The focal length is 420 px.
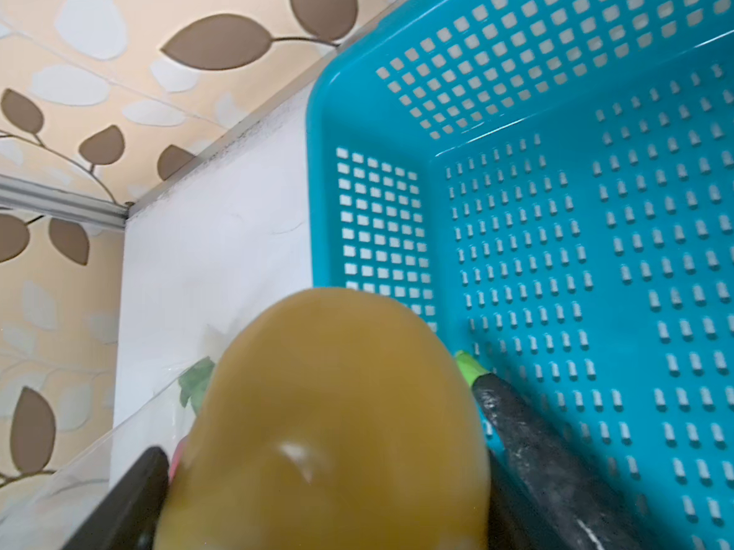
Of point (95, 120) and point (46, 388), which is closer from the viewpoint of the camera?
point (95, 120)

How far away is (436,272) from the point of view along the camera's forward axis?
0.312 m

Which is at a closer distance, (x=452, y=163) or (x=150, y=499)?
(x=150, y=499)

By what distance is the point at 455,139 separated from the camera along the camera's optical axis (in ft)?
1.021

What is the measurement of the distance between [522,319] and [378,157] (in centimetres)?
13.8

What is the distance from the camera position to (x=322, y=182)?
25.5cm

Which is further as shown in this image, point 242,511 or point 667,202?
point 667,202

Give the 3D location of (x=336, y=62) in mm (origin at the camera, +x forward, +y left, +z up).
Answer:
(259, 20, 130)

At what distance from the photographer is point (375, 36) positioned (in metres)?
0.246

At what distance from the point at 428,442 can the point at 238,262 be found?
426mm

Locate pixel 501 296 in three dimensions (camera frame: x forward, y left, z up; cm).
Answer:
(28.9, -8.6, -1.2)

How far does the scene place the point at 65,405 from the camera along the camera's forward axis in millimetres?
606

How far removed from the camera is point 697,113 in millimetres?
241

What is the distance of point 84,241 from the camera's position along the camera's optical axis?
670 mm

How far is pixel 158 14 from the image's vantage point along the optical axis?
0.359 m

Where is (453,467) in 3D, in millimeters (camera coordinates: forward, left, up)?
(71, -13, -28)

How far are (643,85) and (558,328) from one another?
0.464ft

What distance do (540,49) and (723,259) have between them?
13.7 centimetres

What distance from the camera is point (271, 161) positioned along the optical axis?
1.483 ft

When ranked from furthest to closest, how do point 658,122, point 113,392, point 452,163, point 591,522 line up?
1. point 113,392
2. point 452,163
3. point 658,122
4. point 591,522

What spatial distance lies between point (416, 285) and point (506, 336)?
6.3cm

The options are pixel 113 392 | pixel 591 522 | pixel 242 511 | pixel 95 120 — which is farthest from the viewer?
pixel 113 392

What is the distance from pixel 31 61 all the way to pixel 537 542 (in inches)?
21.57
